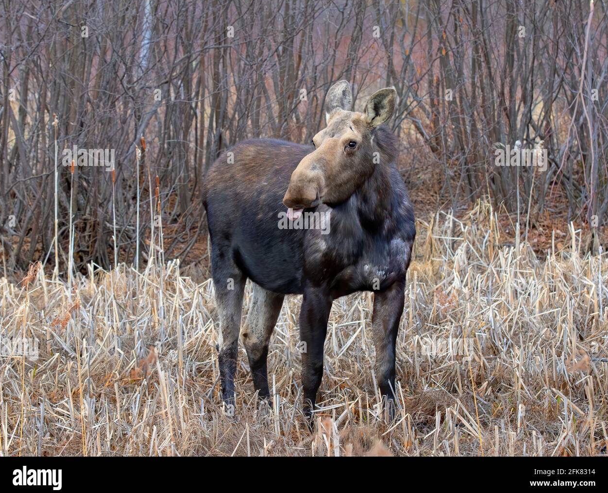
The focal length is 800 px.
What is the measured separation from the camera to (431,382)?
5.84 m

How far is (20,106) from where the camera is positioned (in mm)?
8956

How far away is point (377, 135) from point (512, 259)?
10.7 ft

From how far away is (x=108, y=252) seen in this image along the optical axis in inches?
368

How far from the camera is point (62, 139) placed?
8161mm

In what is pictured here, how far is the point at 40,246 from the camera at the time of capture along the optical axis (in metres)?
9.23

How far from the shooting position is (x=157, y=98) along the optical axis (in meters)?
8.34

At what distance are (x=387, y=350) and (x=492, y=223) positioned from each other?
3665 mm

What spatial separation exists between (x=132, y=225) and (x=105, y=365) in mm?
3668

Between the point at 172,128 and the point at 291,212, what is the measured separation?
573 cm

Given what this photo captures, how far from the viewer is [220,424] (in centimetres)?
495

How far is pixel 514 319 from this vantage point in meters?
6.50

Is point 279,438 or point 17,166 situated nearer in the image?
point 279,438

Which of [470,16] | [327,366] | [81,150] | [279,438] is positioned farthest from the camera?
[470,16]

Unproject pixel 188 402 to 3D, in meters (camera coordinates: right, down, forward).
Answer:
(-0.80, 1.08, 5.55)

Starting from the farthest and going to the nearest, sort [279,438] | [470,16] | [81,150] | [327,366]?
[470,16] > [81,150] > [327,366] > [279,438]

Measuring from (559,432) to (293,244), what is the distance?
6.66ft

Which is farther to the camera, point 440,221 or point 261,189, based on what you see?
point 440,221

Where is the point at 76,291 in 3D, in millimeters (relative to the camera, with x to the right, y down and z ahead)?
(-1740, 347, 6146)

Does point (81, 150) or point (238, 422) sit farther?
point (81, 150)

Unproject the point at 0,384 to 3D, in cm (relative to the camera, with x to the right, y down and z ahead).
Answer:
(-199, 90, 526)

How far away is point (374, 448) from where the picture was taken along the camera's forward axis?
3624mm

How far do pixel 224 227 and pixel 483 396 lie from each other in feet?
7.15
